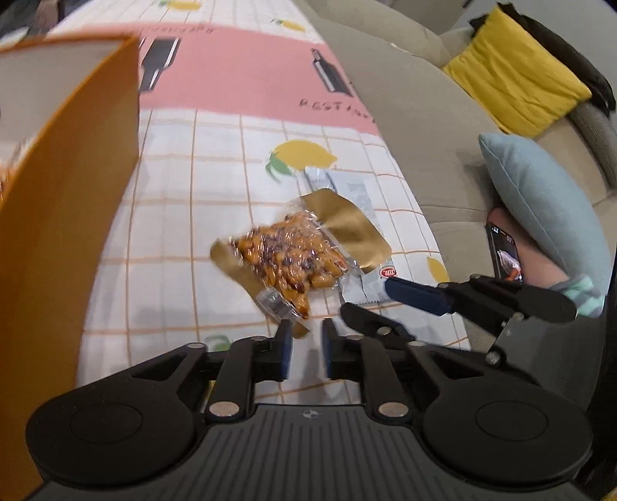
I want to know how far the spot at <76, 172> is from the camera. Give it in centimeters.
About 10.3 cm

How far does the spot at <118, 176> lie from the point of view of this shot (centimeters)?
About 16.8 cm

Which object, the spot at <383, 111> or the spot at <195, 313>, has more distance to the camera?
The spot at <383, 111>

